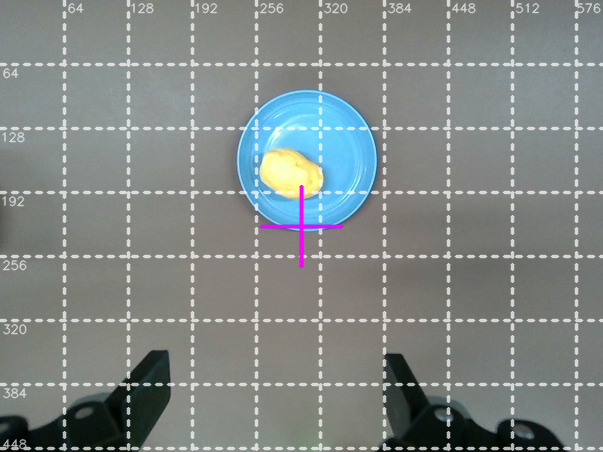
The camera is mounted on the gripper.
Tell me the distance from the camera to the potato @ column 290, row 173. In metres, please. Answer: 0.493 meters
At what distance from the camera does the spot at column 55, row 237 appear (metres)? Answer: 0.577 meters
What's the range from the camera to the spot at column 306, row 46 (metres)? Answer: 0.511 meters
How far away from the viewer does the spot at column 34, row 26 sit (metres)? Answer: 0.512 meters
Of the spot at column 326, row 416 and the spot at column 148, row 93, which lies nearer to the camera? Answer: The spot at column 148, row 93
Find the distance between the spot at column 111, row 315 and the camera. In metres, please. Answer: 0.604 meters
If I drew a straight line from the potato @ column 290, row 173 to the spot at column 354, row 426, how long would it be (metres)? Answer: 0.462 meters
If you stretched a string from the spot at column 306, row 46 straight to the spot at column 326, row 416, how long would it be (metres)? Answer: 0.603 meters
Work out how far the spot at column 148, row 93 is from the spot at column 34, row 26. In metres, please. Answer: 0.178 meters
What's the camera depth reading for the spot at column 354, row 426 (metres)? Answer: 0.641 meters
